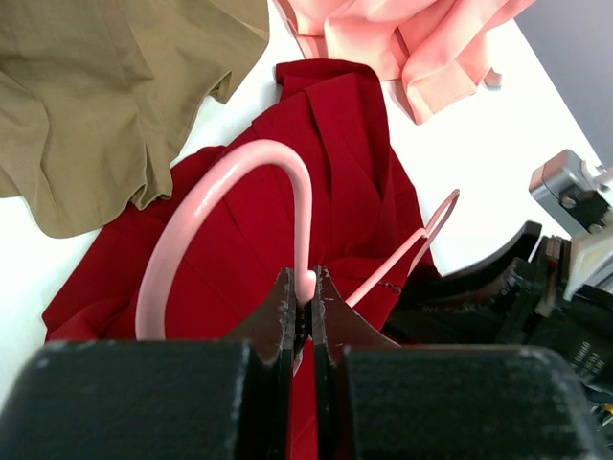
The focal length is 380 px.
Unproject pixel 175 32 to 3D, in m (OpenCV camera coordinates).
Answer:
(-0.133, -0.200, 0.369)

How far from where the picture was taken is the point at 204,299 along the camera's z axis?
0.296m

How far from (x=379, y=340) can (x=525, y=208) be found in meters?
0.461

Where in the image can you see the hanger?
(213, 183)

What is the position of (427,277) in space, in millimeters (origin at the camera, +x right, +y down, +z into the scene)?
(102, 38, 324)

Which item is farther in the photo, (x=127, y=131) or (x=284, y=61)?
(x=284, y=61)

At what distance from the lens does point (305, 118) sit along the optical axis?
33.7cm

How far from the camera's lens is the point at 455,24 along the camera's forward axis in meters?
0.389

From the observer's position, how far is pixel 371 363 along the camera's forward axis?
3.4 centimetres

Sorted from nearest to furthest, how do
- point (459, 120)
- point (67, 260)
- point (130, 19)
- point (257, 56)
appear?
point (67, 260)
point (130, 19)
point (257, 56)
point (459, 120)

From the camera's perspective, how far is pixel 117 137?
309mm

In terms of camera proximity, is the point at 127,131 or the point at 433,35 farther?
the point at 433,35

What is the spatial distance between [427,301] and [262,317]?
229 millimetres

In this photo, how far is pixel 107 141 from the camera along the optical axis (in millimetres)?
307

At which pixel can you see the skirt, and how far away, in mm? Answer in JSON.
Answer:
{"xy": [354, 172], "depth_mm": 347}

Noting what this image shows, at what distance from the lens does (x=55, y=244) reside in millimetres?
291

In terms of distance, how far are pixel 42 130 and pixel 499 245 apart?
18.06 inches

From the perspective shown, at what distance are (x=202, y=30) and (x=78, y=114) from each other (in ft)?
0.523

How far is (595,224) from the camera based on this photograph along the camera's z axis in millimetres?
198
